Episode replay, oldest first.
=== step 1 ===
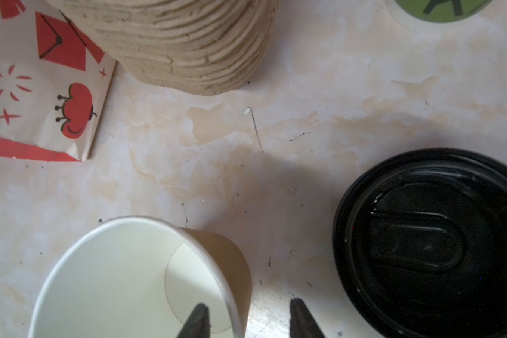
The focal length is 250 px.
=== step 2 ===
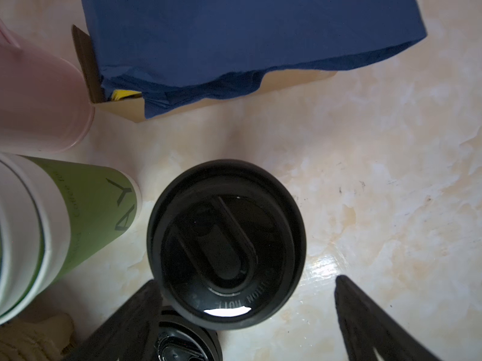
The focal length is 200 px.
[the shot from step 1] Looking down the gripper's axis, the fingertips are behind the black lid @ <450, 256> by 43mm.
